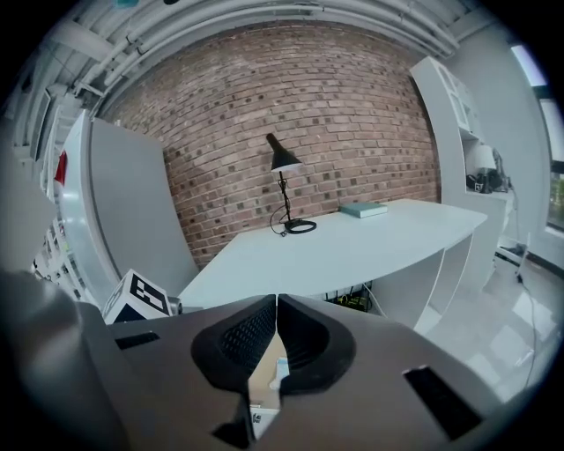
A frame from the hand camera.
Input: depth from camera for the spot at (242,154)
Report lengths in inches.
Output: 27.7 inches
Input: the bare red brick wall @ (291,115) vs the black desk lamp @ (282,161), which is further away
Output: the bare red brick wall
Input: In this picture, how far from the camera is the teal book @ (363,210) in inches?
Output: 22.0 inches
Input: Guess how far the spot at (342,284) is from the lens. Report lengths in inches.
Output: 9.4 inches
